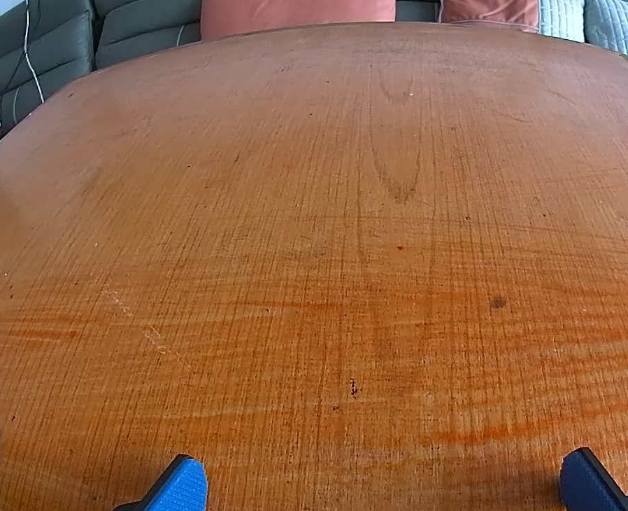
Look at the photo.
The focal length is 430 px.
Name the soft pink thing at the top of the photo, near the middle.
a cushion
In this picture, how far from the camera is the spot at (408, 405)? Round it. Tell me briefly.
The spot at (408, 405) sits 12 centimeters from the camera.
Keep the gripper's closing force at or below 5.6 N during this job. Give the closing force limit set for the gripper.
The gripper's closing force limit is 5.6 N.
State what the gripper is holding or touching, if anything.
nothing
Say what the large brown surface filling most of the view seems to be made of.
wood
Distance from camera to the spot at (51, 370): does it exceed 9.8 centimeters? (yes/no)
yes
